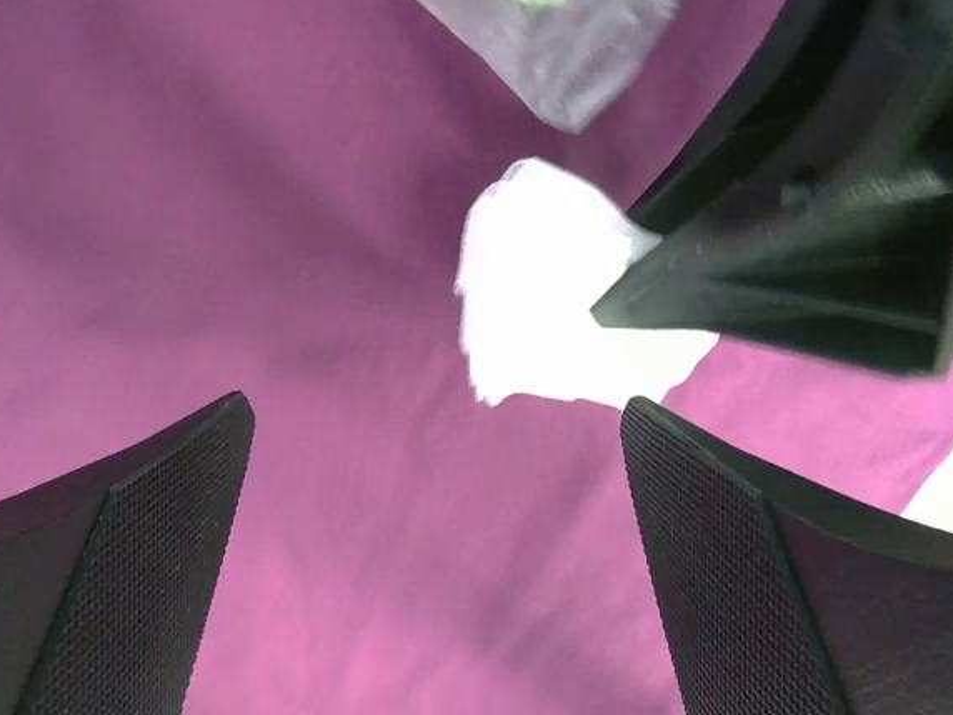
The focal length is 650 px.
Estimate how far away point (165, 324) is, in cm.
18.9
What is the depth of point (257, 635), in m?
0.27
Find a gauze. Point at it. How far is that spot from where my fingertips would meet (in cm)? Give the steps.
Where the fingertips would meet: pixel (436, 409), depth: about 14.9 cm
Gauze: pixel (548, 307), depth: about 17.4 cm
Ahead = object depth - fingertip depth = 17.4 - 14.9 = 2.5 cm
Right of the fingertips: about 3.0 cm
Down from the fingertips: about -2.4 cm
Total distance = sqrt(ahead^2 + right^2 + down^2) = sqrt(2.5^2 + 3.0^2 + (-2.4)^2) = 4.6 cm
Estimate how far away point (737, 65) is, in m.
0.19
